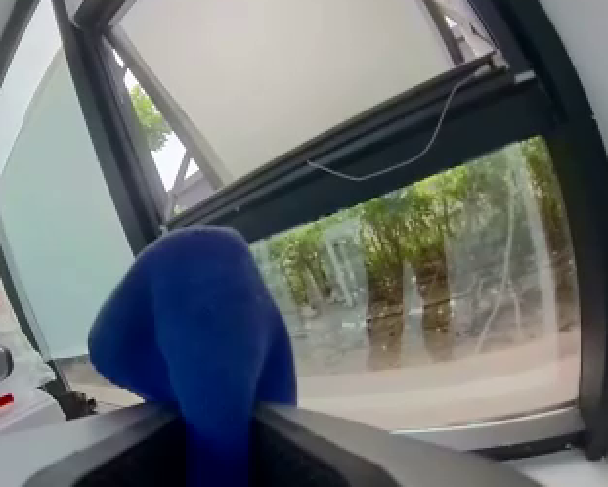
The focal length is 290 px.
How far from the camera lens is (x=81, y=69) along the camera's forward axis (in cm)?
63.0

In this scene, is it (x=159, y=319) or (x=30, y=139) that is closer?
(x=159, y=319)

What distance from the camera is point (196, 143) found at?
0.886 metres

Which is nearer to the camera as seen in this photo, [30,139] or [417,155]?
[417,155]

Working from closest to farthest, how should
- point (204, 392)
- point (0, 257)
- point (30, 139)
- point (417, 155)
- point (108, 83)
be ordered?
point (204, 392), point (417, 155), point (108, 83), point (30, 139), point (0, 257)

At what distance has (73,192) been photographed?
0.938m

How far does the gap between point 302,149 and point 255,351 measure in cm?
48.3

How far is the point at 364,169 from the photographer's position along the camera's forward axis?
0.511m

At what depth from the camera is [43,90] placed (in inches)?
34.08

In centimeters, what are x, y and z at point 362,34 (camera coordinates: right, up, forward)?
(16.4, 50.0, 65.3)

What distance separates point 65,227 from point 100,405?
1.022 meters

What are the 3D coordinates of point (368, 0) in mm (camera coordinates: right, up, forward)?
(185, 574, 617)

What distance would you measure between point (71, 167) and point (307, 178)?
3.262ft

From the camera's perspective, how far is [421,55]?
650 mm

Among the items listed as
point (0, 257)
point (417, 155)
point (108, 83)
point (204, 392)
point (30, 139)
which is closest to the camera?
point (204, 392)

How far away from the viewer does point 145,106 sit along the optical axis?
0.832m

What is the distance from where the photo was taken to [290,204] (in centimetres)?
57.4

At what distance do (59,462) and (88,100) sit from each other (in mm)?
932

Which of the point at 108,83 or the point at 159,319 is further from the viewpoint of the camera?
the point at 108,83

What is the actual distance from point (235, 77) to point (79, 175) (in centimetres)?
71.1

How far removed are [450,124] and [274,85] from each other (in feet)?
1.572

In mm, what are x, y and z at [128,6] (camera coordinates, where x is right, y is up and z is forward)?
(-495, 758, 667)

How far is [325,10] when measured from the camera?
64.2cm
